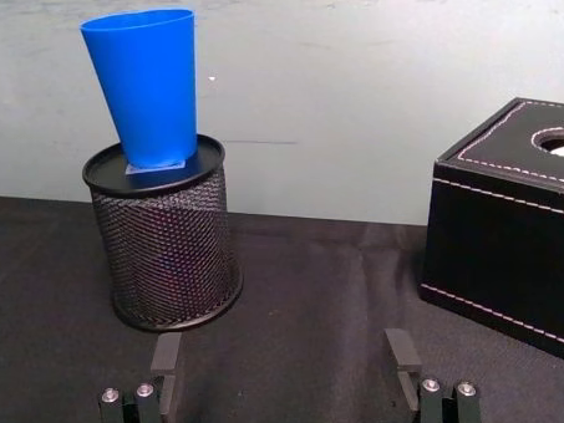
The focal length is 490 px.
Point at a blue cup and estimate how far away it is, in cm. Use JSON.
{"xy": [141, 51], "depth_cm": 24.9}
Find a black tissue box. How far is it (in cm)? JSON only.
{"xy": [537, 251], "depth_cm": 24.2}
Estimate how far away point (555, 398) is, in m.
0.234
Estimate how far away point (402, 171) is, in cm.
63.4
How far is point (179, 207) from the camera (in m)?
0.264
